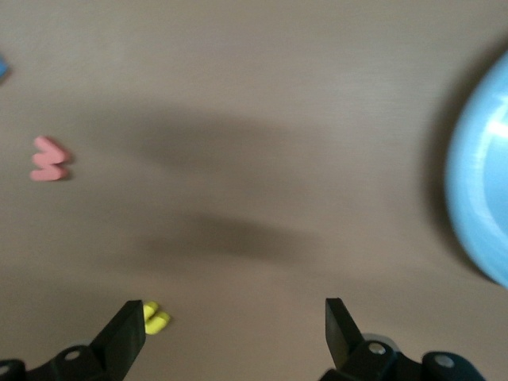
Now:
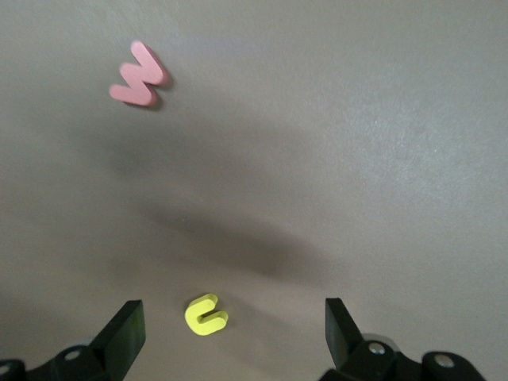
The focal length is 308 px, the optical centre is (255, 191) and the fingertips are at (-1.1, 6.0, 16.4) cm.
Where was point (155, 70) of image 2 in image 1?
[56, 153]
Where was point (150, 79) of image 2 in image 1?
[55, 161]
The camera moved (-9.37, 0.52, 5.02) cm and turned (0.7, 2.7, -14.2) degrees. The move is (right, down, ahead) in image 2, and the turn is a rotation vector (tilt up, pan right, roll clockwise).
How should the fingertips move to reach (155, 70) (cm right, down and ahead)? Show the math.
Match in image 1: (56, 153)
Lens distortion: small
Without the rotation = (56, 153) rotated by (-0.7, -2.7, 14.2) degrees = (51, 105)
Shift in x = 51 − 155 = -104 px
Pixels from centre = 51 − 255 = -204 px
Depth = (focal length × move right − pixels from centre × move ahead) / shift = (308 × (-9.37) − (-204) × 5.02) / (-104) = (-2885.96 − (-1024.08)) / (-104) = -1861.88 / (-104) = 17.9 cm
Right of the camera = (x − centre x) × depth / focal length = (155 − 255) × 17.9 / 308 = -5.8 cm
Down from the camera = (y − centre y) × depth / focal length = (70 − 191) × 17.9 / 308 = -7.0 cm
From the fingertips = (right, down, depth) − fingertips = (-5.8, -7.0, 17.9) − (-1.1, 6.0, 16.4) = (-4.7, -13.0, 1.5) cm
Between the fingers? no
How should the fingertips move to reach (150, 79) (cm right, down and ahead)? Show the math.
Match in image 1: (55, 161)
Lens distortion: small
Without the rotation = (55, 161) rotated by (-0.7, -2.7, 14.2) degrees = (48, 112)
Shift in x = 48 − 150 = -102 px
Pixels from centre = 48 − 255 = -207 px
Depth = (focal length × move right − pixels from centre × move ahead) / shift = (308 × (-9.37) − (-207) × 5.02) / (-102) = (-2885.96 − (-1039.14)) / (-102) = -1846.82 / (-102) = 18.1 cm
Right of the camera = (x − centre x) × depth / focal length = (150 − 255) × 18.1 / 308 = -6.2 cm
Down from the camera = (y − centre y) × depth / focal length = (79 − 191) × 18.1 / 308 = -6.6 cm
From the fingertips = (right, down, depth) − fingertips = (-6.2, -6.6, 18.1) − (-1.1, 6.0, 16.4) = (-5.1, -12.6, 1.7) cm
Between the fingers? no
